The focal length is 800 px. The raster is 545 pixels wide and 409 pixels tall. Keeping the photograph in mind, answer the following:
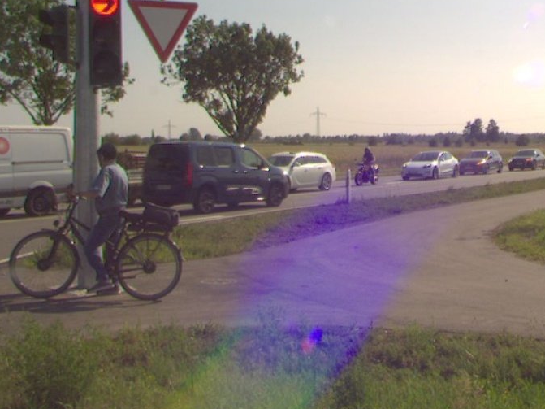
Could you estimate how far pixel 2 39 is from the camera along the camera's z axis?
38411 millimetres

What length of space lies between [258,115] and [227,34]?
605 cm

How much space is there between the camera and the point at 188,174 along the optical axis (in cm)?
2045

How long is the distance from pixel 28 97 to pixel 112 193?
3358 cm

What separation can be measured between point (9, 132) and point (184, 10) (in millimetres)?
12569

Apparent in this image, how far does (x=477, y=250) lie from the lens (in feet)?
46.2

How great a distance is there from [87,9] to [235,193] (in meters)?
23.3

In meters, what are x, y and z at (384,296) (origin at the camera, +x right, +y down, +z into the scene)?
(1.37, 1.07, 9.64)

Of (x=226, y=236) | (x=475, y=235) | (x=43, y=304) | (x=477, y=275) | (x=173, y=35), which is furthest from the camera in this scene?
(x=475, y=235)

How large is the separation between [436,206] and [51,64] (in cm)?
2126

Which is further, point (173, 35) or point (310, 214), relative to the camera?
point (310, 214)

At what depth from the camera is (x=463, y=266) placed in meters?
12.0

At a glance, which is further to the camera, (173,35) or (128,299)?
(173,35)

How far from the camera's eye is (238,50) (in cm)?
4898

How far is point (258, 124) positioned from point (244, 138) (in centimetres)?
156

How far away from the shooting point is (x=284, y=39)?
50015 mm

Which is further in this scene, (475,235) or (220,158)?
(220,158)

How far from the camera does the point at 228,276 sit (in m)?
11.1

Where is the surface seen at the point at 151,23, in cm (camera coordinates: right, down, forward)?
(-142, -210, 994)

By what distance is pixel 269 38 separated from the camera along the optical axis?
48.7m

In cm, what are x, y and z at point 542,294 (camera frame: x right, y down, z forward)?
(336, 110, 959)

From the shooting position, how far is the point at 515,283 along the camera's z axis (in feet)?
34.4

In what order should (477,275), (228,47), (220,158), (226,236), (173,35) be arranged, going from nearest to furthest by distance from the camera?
(173,35), (477,275), (226,236), (220,158), (228,47)
